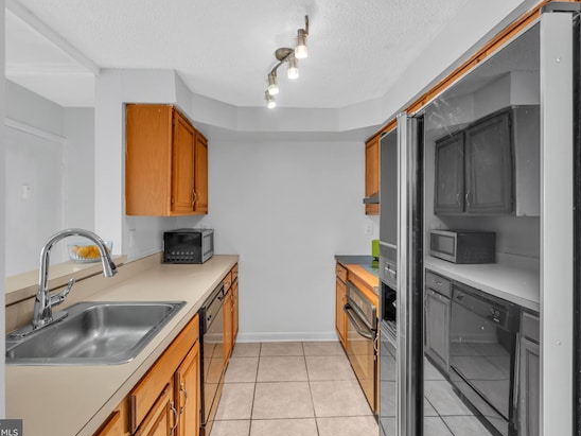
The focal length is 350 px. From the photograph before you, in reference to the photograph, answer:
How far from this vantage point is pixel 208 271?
2794 mm

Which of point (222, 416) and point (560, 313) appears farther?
point (222, 416)

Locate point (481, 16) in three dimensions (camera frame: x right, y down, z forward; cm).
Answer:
(85, -90, 155)

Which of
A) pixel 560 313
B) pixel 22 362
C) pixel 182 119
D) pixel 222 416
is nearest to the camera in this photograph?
pixel 560 313

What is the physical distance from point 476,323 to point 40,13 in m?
2.35

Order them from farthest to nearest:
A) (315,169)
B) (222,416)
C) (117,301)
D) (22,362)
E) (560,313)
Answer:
(315,169) → (222,416) → (117,301) → (22,362) → (560,313)

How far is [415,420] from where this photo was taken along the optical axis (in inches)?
42.1

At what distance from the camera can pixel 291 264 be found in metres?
3.83

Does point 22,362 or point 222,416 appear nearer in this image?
point 22,362

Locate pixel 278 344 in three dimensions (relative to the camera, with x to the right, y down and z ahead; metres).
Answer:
(-0.13, 1.35, 3.71)

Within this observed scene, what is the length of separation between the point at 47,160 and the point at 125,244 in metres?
1.19

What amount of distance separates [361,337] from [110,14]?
2525mm

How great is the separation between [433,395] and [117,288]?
1.96 m

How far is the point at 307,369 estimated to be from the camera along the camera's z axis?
3076 mm

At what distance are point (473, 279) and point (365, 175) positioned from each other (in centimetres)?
318

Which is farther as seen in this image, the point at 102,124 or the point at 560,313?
the point at 102,124

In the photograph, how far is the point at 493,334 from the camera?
0.65 metres

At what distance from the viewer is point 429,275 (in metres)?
0.94

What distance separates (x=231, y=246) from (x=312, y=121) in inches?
62.1

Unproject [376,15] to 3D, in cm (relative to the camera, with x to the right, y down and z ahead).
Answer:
(45, -105, 180)

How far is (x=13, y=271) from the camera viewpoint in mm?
2648

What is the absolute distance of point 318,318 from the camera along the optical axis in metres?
3.84

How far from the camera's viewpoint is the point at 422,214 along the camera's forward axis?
3.35 feet
